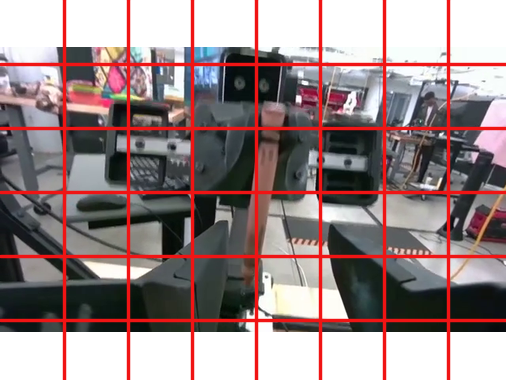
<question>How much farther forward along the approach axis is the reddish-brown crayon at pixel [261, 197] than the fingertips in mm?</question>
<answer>approximately 13 millimetres</answer>
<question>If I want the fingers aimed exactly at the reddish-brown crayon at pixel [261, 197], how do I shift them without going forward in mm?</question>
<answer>left 8 millimetres and up 11 millimetres</answer>
